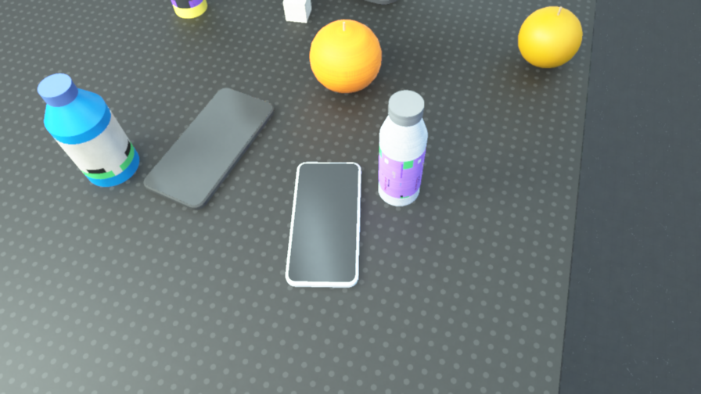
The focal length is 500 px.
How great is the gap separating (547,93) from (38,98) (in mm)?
624

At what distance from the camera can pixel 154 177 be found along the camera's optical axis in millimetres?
547

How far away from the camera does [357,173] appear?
54.1 centimetres

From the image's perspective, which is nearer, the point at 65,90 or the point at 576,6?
the point at 65,90

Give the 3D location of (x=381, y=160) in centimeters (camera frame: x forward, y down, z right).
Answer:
(48.2, -3.5, 3.0)

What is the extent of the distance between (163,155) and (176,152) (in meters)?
0.01

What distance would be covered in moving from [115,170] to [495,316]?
41.4cm

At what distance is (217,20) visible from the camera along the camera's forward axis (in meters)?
0.70

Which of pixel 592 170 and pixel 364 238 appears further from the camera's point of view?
pixel 592 170

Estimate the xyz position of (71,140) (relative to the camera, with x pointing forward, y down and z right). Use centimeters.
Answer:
(48.4, -5.4, -26.8)

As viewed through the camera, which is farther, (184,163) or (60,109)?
(184,163)

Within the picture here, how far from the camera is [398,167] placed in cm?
47.0

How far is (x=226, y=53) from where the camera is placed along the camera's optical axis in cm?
66.0

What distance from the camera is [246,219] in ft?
1.72

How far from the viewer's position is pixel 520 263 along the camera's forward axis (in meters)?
0.49

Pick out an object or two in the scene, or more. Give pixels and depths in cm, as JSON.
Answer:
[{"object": "phone", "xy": [325, 226], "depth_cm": 50.8}, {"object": "block", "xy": [297, 10], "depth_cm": 67.4}, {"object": "bottle", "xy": [88, 131], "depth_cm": 48.3}]

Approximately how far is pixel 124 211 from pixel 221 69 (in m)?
0.22

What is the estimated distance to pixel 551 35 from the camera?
0.57 m
